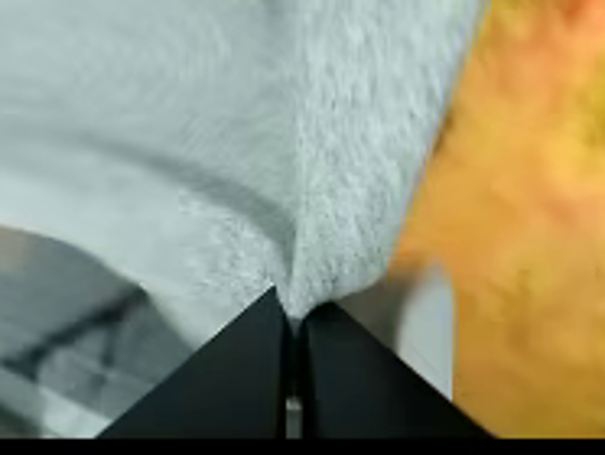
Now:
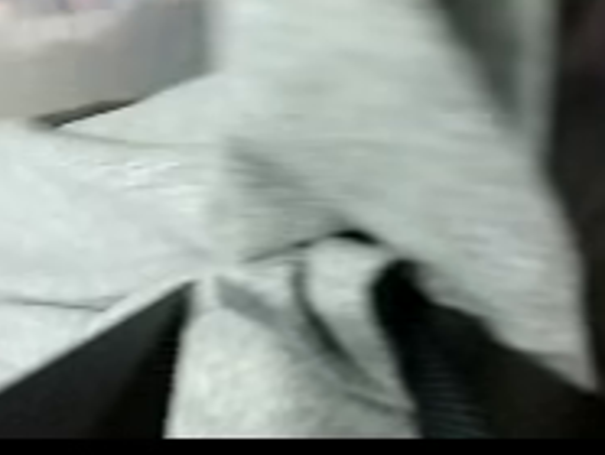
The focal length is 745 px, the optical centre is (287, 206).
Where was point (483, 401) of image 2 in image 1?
on the gripper
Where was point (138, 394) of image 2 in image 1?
on the gripper
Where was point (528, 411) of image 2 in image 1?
on the gripper
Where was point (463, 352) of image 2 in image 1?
on the gripper
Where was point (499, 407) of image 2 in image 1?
on the gripper
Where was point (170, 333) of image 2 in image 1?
on the gripper
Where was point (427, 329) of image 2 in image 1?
on the gripper
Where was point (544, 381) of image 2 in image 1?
on the gripper
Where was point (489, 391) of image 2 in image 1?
on the gripper
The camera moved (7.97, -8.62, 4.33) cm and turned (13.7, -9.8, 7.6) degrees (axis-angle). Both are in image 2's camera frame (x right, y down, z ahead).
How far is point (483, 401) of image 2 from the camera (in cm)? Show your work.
Match in image 1: it moves with the camera, so can't triangulate
Depth: about 13.6 cm
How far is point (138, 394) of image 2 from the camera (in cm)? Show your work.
Match in image 1: it moves with the camera, so can't triangulate
Depth: about 15.3 cm
